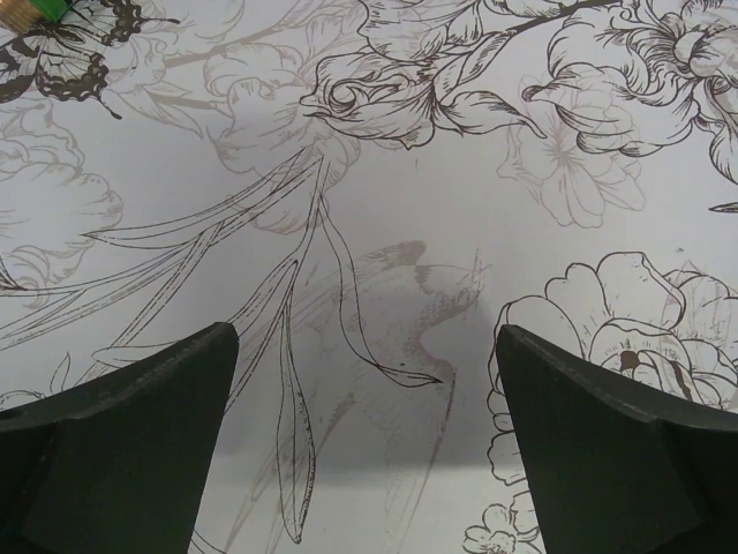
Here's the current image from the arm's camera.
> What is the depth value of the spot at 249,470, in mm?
153 mm from the camera.
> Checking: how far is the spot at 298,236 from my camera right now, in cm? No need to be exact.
Around 17 cm.
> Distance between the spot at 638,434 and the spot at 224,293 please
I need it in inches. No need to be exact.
Somewhere around 5 in.
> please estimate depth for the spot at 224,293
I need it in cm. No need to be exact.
Looks like 16 cm.
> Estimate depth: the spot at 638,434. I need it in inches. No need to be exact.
Approximately 3 in.
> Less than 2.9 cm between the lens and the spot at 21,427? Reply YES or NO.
NO
